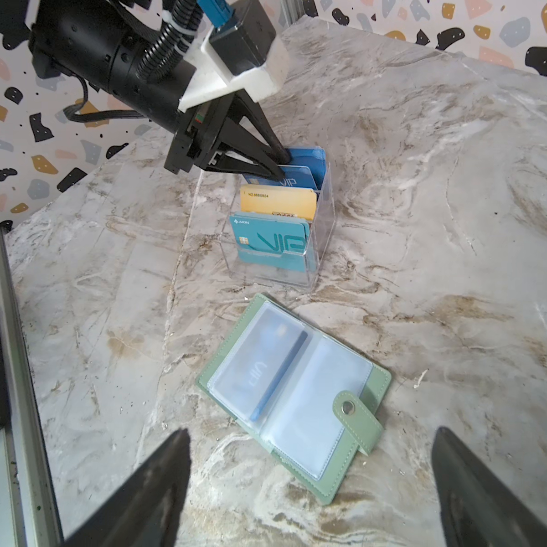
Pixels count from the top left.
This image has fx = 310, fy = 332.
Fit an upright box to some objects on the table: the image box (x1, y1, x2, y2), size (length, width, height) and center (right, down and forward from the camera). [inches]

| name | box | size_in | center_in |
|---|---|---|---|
| green card wallet | [196, 294, 391, 505] | [6.3, 4.0, 1.1] | [0.6, 3.5, 10.6] |

